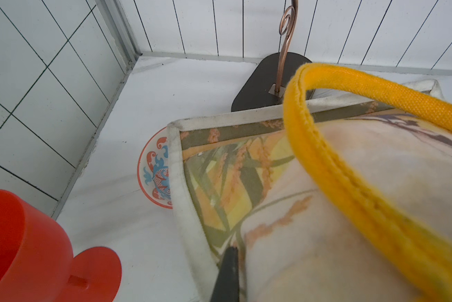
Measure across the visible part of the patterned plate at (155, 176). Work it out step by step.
Real span: about 8.4 cm
Edge pixels: (151, 138), (155, 203)
Apparent span = sqrt((155 - 151)^2 + (203 - 138)^2) = 65 px
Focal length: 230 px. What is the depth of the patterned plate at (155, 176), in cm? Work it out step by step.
Depth = focal length * real span / apparent span = 230 * 8.4 / 65 = 29.7 cm
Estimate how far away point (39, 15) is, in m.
0.32
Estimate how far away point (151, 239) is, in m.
0.29
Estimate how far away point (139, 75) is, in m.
0.46
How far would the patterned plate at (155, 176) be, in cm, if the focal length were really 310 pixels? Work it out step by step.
Depth = focal length * real span / apparent span = 310 * 8.4 / 65 = 40.1 cm
